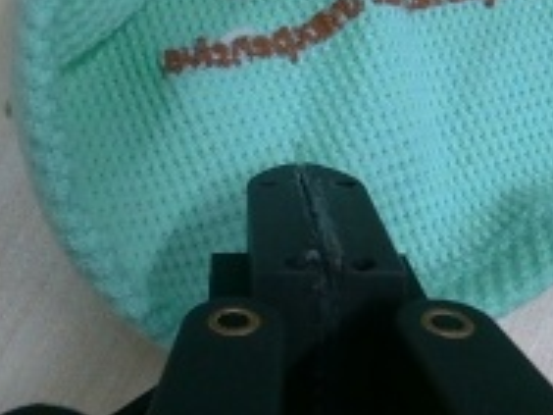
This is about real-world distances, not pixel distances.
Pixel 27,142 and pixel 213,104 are 2.9cm apart.
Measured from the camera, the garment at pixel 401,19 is 12.7cm away.
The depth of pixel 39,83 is 9.1cm.
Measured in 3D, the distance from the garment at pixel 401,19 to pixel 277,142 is 4.5cm.
